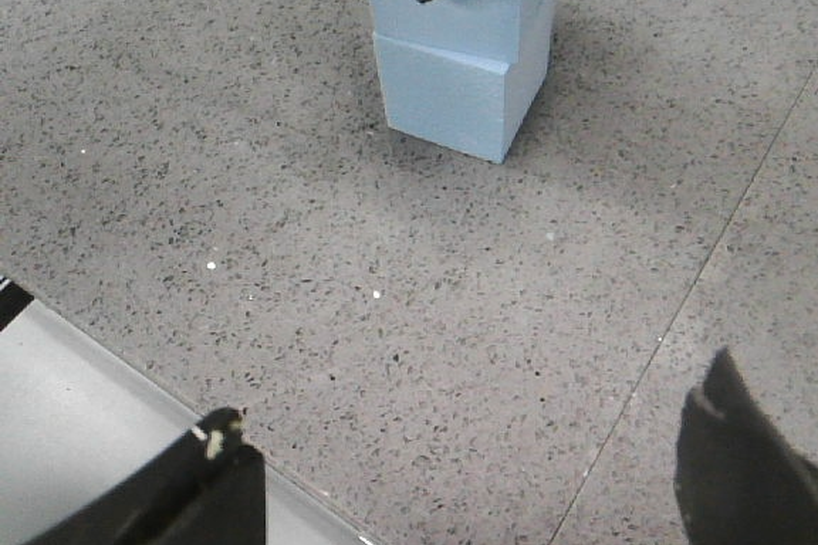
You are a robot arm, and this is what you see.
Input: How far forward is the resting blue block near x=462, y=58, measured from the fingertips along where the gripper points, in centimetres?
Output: about 19.2 centimeters
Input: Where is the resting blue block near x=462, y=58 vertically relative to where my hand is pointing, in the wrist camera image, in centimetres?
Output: up 4.9 centimeters
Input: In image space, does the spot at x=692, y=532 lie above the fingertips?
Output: no
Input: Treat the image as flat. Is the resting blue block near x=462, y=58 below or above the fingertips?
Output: above
